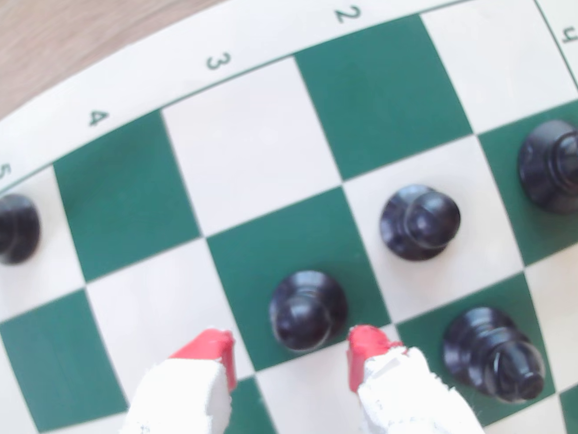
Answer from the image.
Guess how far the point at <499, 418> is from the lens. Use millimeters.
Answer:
Looks like 128 mm.
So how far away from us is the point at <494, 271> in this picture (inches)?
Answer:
Roughly 5.2 in.
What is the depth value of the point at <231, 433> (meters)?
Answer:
It's roughly 0.135 m from the lens.
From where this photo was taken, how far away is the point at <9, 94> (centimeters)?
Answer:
Maybe 15.0 cm.
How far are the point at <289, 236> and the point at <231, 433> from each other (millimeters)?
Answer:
Looks like 55 mm.
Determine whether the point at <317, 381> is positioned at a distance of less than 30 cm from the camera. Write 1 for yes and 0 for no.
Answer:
1
